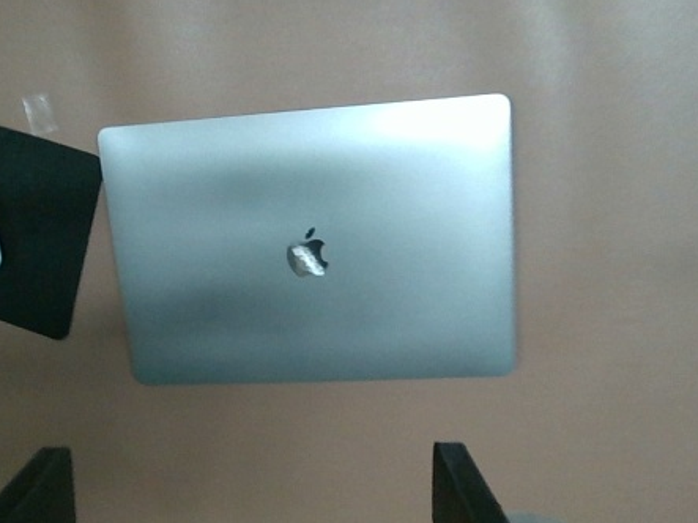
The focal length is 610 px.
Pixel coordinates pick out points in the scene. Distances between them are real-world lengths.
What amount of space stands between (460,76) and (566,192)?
113 mm

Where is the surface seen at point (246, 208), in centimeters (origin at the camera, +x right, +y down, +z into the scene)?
(-7.8, -4.0, 45.6)

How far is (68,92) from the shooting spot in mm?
444

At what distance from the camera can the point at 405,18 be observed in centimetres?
42.3

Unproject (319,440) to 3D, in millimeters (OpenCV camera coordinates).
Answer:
(-26, 147, 511)

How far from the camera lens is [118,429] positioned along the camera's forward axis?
517mm

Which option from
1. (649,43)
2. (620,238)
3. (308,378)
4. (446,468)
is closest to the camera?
(446,468)

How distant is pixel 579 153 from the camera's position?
1.456 ft

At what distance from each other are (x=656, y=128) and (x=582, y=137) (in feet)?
0.162

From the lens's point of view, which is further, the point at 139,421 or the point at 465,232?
the point at 139,421

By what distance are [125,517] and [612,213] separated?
1.564 feet

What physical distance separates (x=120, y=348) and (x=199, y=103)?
8.42 inches

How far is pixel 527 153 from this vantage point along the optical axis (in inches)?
17.51

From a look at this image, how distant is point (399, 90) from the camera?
1.431 feet

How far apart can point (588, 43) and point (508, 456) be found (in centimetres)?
31.8

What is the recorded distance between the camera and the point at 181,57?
43.4cm

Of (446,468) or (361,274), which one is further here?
(361,274)

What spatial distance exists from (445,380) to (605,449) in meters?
0.136

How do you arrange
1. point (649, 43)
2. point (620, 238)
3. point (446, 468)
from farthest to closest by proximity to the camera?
point (620, 238) → point (649, 43) → point (446, 468)

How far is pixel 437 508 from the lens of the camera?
0.150 meters

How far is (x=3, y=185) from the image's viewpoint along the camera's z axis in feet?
1.523

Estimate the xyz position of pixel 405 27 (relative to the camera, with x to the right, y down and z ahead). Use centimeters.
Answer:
(3.9, -16.5, 42.5)

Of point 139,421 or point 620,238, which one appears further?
point 139,421
